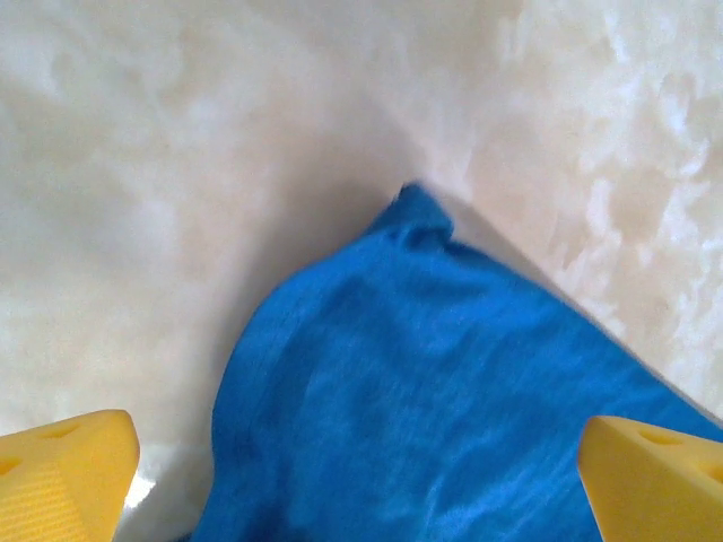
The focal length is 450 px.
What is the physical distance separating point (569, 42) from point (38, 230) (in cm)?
18.8

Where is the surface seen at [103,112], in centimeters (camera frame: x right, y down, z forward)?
(-6.6, -4.3, 11.5)

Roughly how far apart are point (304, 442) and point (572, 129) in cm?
15.7

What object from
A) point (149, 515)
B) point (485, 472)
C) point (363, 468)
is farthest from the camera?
point (485, 472)

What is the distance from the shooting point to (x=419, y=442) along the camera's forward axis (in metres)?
0.17

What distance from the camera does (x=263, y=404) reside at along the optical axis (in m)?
0.15

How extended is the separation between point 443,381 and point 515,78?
4.56 inches

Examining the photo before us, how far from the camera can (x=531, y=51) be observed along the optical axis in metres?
0.16

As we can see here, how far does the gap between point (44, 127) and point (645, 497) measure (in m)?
0.15

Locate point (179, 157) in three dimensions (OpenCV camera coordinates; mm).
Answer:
(-49, -33, 124)

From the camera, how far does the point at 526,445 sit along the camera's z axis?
0.650 ft

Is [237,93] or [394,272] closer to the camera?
[237,93]

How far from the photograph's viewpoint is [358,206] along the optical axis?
148 mm

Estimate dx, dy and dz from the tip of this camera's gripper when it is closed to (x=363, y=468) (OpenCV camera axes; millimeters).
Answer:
(3, 38, 72)

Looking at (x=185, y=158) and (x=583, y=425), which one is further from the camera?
(x=583, y=425)

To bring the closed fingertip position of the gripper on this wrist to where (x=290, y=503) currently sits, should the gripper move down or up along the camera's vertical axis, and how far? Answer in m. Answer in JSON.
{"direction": "down", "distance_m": 0.047}

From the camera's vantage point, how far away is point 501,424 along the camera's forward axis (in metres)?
0.19

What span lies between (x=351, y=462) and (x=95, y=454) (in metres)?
0.10

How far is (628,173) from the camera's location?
7.55 inches

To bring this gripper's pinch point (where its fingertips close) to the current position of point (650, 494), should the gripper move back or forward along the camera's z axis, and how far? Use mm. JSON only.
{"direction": "back", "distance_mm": 20}

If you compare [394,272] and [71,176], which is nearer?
[71,176]

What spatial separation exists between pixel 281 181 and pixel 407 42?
6.1 centimetres

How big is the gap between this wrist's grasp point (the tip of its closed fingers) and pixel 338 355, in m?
0.06

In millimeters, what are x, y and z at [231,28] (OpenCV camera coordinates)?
(-34, -68, 122)

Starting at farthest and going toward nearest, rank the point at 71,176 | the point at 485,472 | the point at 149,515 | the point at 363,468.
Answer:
the point at 485,472 > the point at 363,468 > the point at 149,515 > the point at 71,176

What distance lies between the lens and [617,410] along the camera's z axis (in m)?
0.22

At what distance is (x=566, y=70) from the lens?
16.8 centimetres
